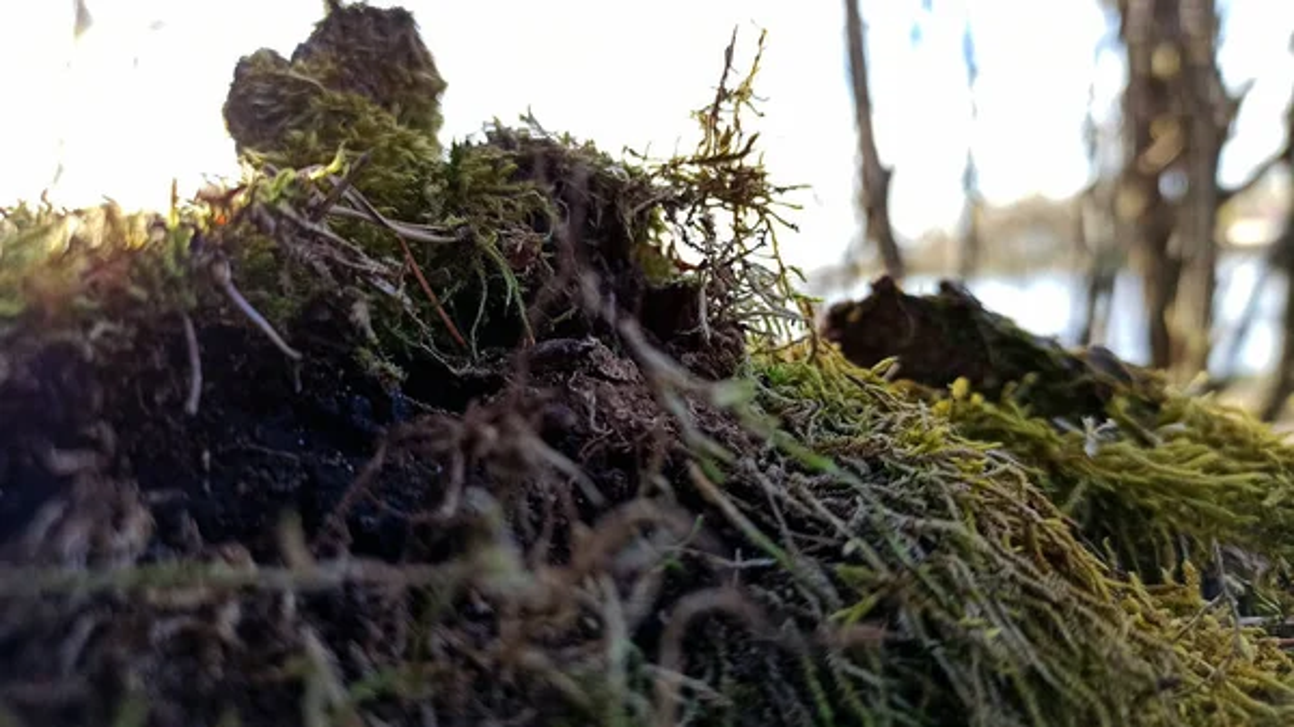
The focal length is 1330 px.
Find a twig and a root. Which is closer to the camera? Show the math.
Twig: at (410, 259), depth ≈ 25.7 cm
Root: at (249, 309), depth ≈ 21.6 cm
Depths: 21.6 < 25.7
Closer to the camera: root
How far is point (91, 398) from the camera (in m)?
0.210
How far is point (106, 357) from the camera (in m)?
0.213
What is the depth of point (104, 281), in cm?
21.7
